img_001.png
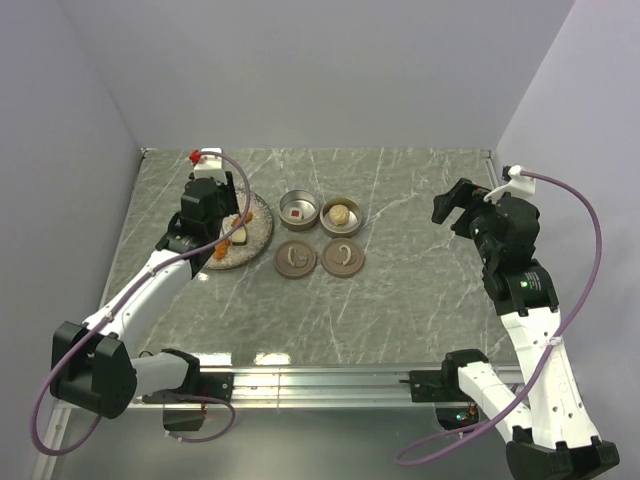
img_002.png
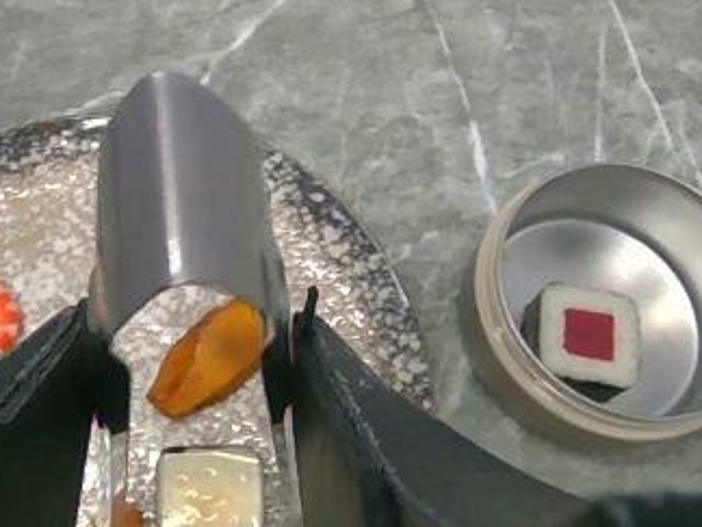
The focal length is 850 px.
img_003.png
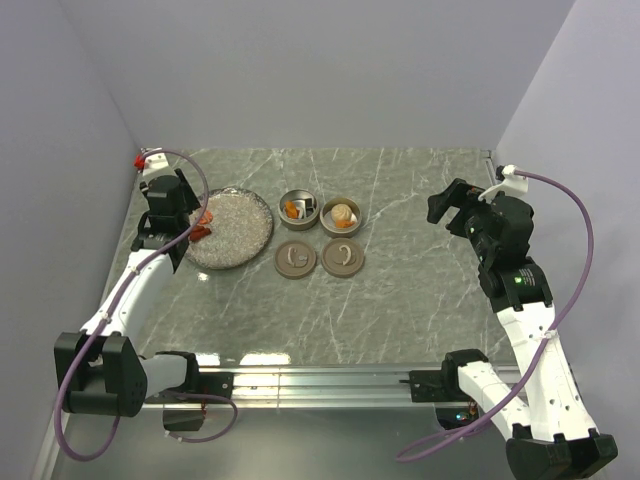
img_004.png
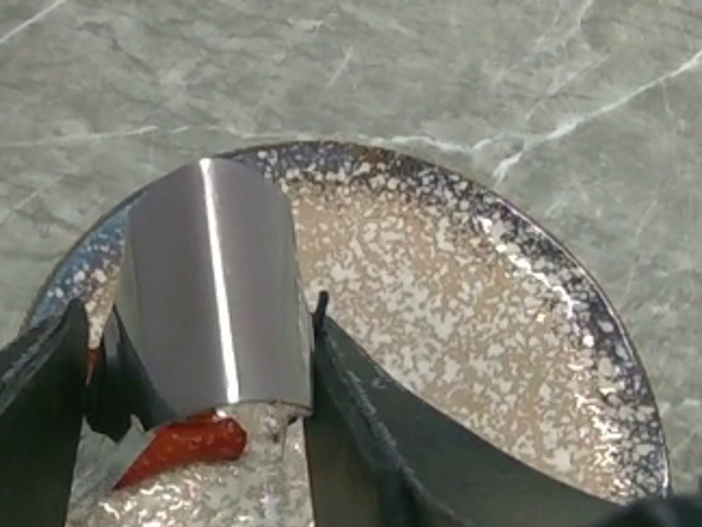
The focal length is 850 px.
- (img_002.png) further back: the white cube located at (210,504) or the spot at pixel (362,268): The spot at pixel (362,268).
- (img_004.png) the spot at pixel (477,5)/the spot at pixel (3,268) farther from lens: The spot at pixel (477,5).
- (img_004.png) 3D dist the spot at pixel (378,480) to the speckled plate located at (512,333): 32 centimeters.
